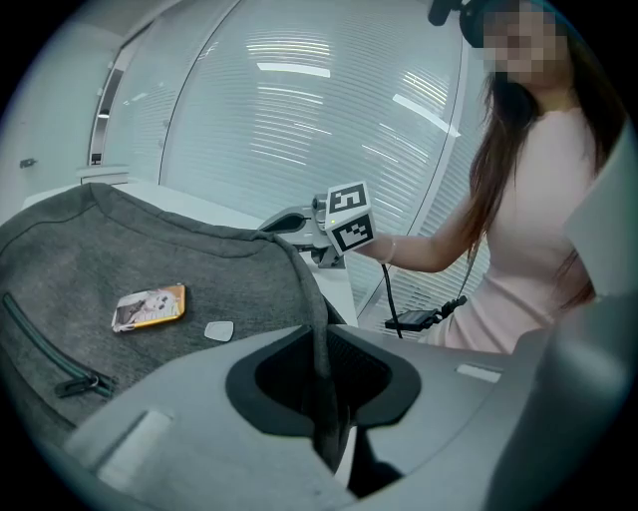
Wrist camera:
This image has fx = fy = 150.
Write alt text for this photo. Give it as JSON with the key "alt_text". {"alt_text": "Fisheye view over a gripper beside a grey fabric bag, with a long-haired person in a pale dress holding another device near frosted glass panels."}
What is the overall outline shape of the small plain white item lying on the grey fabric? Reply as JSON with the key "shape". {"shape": "rounded square"}
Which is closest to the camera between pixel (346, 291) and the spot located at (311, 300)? The spot located at (311, 300).
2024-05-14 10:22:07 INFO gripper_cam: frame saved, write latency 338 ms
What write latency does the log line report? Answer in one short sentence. The log line reports a write latency of 338 ms.
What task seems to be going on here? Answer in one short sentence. Someone seems to be using hand-held grippers to handle a grey bag.
